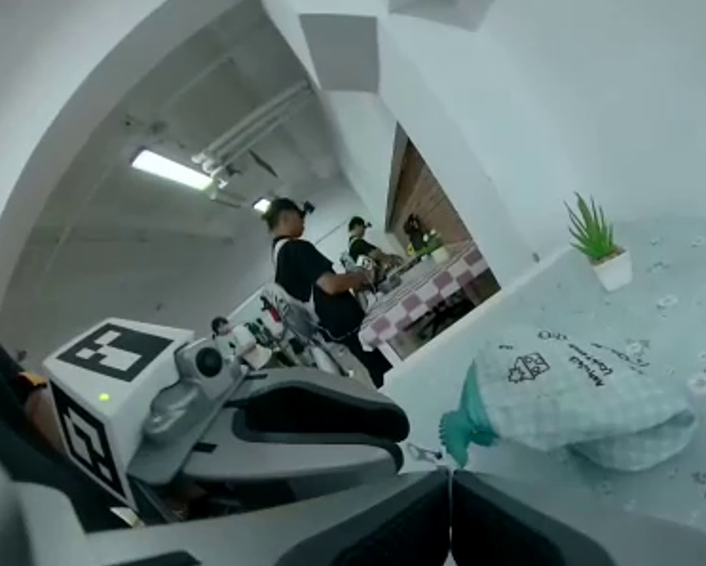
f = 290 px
depth to the surface at <448, 363> - 44.2 cm
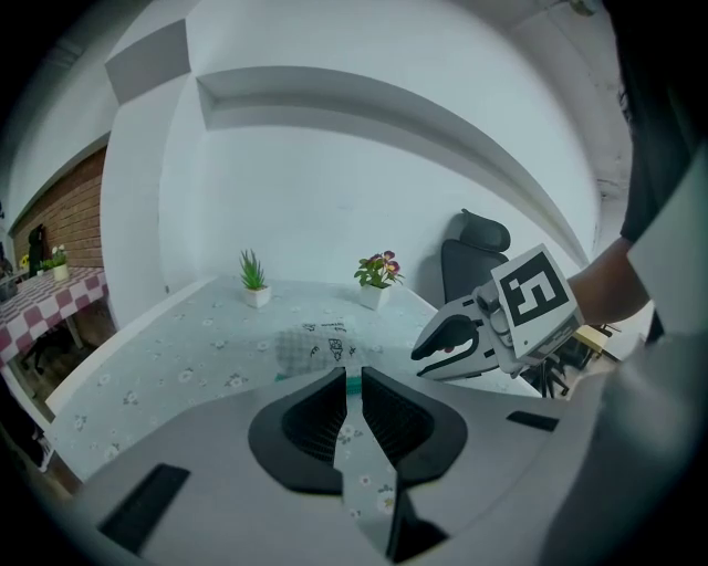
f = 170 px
depth to the pouch seen at <315, 346> - 18.9 cm
